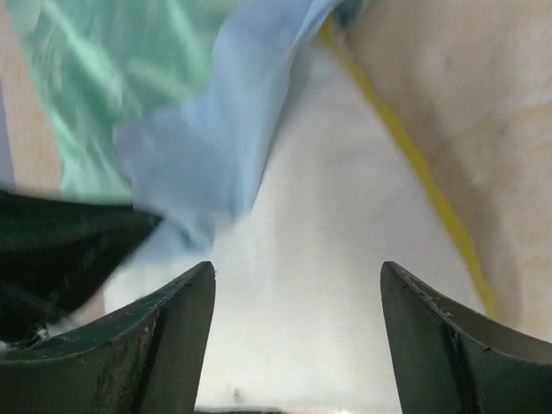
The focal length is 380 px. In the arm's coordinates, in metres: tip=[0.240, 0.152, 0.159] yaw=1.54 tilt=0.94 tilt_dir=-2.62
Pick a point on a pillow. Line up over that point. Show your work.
Pillow: at (314, 265)
Going straight down, the gripper lands at: (422, 225)
Error right in the image ~ -0.054 m
Error up in the image ~ -0.026 m
Image right, in the arm's axes = (cos(yaw), sin(yaw)) = (cos(1.54), sin(1.54)) = (0.031, 1.000)
Image up, in the arm's axes = (-sin(yaw), cos(yaw)) = (-1.000, 0.031)
Move = error right * image right + error up * image up = -0.054 * (0.031, 1.000) + (-0.026) * (-1.000, 0.031) = (0.024, -0.055) m
Goal = tip + move = (0.240, 0.152) + (0.024, -0.055) = (0.264, 0.097) m
Distance to move = sqrt(0.024**2 + (-0.055)**2) = 0.060 m
Already lined up (within 0.02 m)? 0.060 >= 0.02, so no
